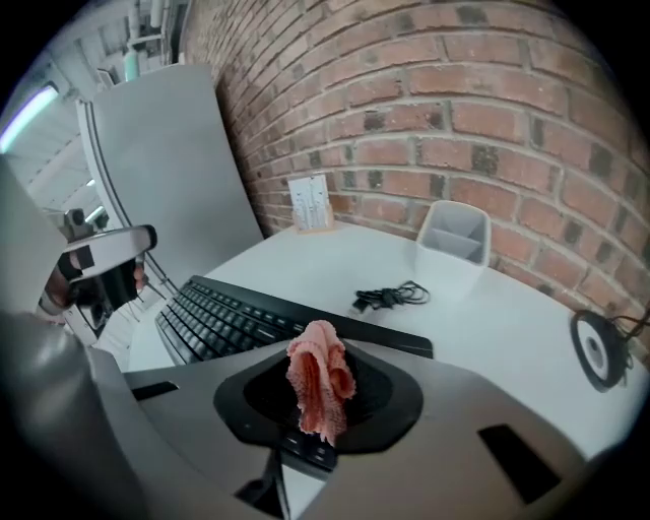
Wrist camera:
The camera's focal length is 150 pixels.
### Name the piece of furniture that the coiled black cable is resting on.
The white desk

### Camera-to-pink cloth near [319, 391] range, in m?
Around 0.071 m.

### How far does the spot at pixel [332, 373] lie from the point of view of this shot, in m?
Close to 0.077 m.

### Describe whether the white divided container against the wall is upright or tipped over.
It is standing upright.

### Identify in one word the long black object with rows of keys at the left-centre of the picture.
Keyboard

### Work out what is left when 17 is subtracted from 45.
Twenty-eight

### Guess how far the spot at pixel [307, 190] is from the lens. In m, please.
Roughly 0.348 m.

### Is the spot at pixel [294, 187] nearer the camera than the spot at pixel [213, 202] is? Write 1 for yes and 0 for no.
1

